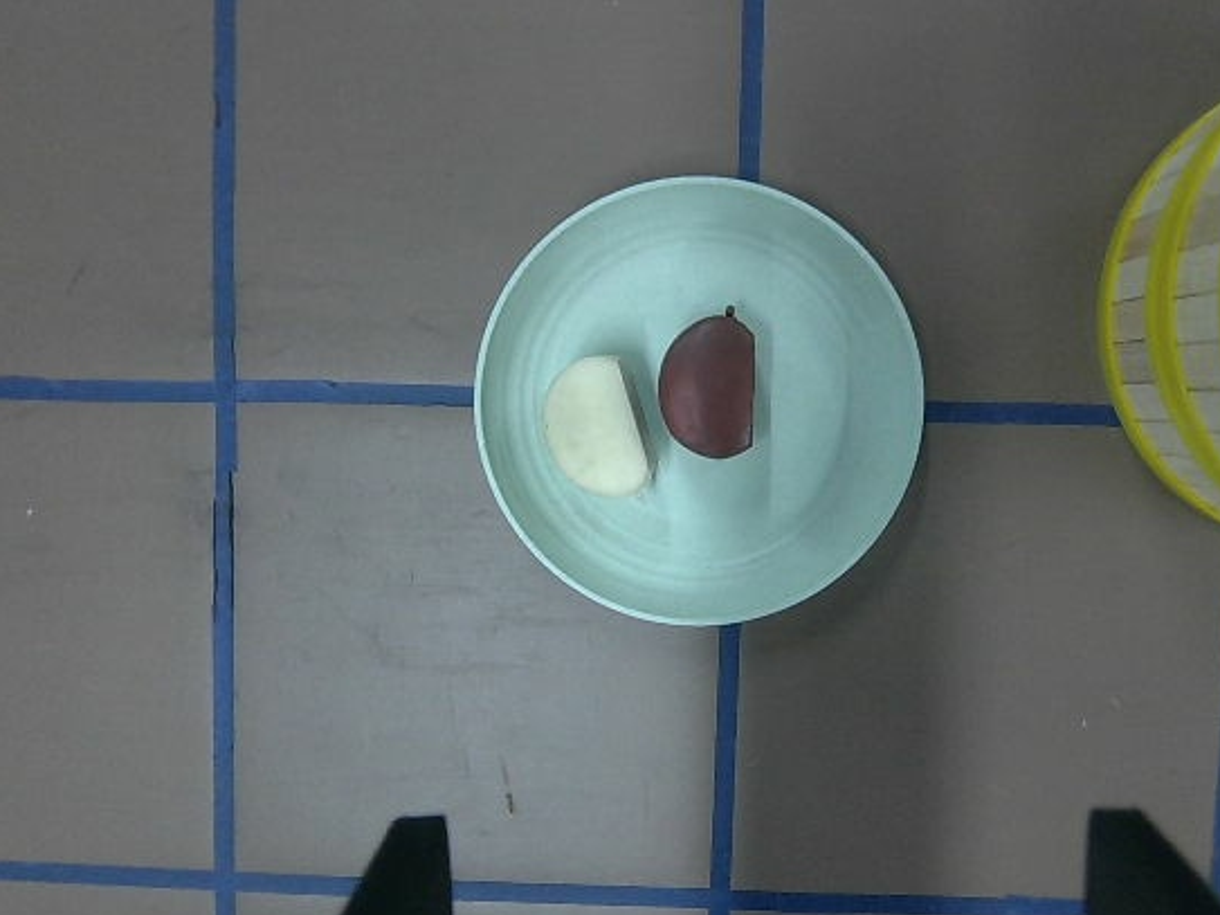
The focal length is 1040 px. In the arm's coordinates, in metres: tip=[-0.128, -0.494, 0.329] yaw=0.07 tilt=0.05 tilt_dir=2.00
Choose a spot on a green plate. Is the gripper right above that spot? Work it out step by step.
Green plate: pixel (726, 540)
Spot straight below the gripper: (718, 542)
Offset right in the image ~ 0.003 m
Offset up in the image ~ 0.001 m
Image right, in the arm's axes = (cos(yaw), sin(yaw)) = (cos(0.07), sin(0.07)) = (0.998, 0.070)
Image up, in the arm's axes = (-sin(yaw), cos(yaw)) = (-0.070, 0.998)
Move = offset right * image right + offset up * image up = 0.003 * (0.998, 0.070) + 0.001 * (-0.070, 0.998) = (0.003, 0.001) m
Target = tip + move = (-0.128, -0.494) + (0.003, 0.001) = (-0.125, -0.493) m
Length of the move = sqrt(0.003**2 + 0.001**2) = 0.003 m
Lined up (within 0.02 m)? 0.003 < 0.02, so yes
